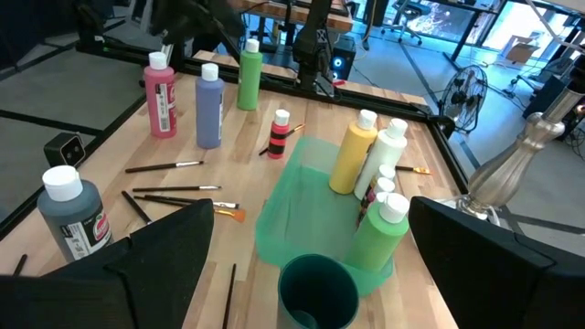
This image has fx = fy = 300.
Estimate the distance between the camera and the surface at column 550, row 146. A rough figure will do. -> 10 ft
Which is closer to where the photo was taken from, the surface at column 446, row 214 or the surface at column 548, row 209? -> the surface at column 446, row 214
Is the surface at column 512, row 21 nearer the camera than the surface at column 525, row 105, or is it the reverse? -> the surface at column 525, row 105
Under 4 ft from the camera, the surface at column 295, row 176? Return a boolean. -> true
distance from the surface at column 512, row 21 to the surface at column 295, row 176? A rough figure will do. -> 18 ft
So how far is the surface at column 525, row 105 from the surface at column 446, row 214? A rough figure will do. -> 15 ft
0.1 ft — is the surface at column 115, row 243 closer than that to the camera? Return a boolean. -> false
